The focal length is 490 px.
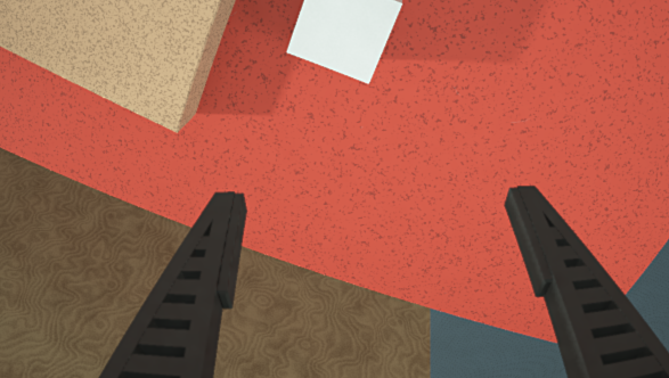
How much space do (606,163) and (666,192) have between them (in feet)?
0.172

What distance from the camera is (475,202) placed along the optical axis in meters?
0.283

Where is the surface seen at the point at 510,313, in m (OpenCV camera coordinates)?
(0.124, 0.090, 0.327)

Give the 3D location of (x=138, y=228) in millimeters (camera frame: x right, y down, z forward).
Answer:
(-302, 62, 716)

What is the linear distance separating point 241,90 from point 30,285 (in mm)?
492

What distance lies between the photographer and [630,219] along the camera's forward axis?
27.4 centimetres

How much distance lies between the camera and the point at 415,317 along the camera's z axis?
752mm

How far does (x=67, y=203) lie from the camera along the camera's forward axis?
70.2cm

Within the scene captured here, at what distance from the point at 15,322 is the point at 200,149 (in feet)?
1.396

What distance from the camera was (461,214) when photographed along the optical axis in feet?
0.949

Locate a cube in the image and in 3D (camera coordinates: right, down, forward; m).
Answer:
[345, 21], at (0.005, -0.072, 0.201)

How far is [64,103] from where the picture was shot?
0.287 metres

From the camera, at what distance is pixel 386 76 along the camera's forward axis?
0.251 metres

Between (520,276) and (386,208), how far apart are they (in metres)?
0.104

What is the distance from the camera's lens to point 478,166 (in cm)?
27.1
